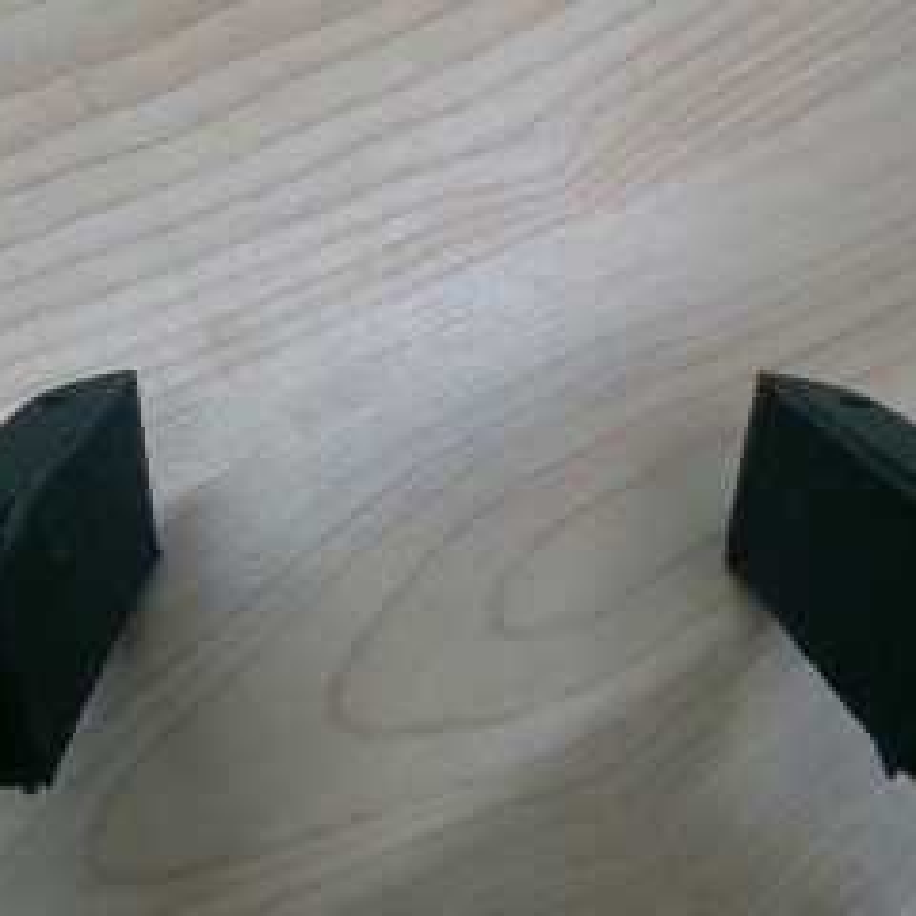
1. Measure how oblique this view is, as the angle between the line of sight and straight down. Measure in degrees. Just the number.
25
